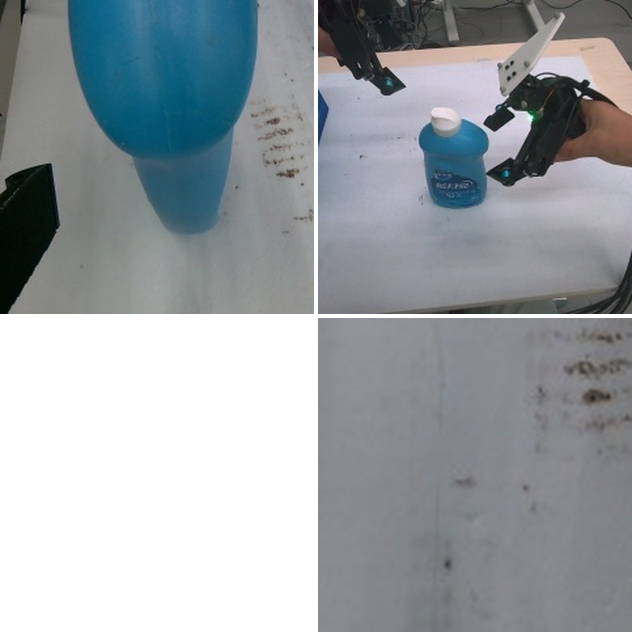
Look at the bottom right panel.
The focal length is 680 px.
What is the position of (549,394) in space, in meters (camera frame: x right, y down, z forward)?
(0.029, -0.032, 0.265)

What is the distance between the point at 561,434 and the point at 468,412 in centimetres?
3.7

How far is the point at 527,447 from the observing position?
26.6cm

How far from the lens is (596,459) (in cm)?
26.6

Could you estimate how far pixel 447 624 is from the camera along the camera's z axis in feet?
0.873

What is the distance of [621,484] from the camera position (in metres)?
0.266

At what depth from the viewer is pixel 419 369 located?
0.265 metres

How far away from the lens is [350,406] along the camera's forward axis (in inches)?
10.44

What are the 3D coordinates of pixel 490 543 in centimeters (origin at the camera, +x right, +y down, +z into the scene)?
(0.6, 2.6, 26.6)

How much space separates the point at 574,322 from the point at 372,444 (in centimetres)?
9.3

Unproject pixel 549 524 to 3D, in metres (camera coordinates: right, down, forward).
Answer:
(0.028, 0.019, 0.266)

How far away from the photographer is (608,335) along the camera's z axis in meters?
0.265

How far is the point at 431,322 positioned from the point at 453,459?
0.181 feet

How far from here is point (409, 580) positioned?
0.873 feet

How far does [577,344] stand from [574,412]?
0.027 m

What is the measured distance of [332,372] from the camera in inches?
10.43

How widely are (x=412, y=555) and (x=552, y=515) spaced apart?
0.056m
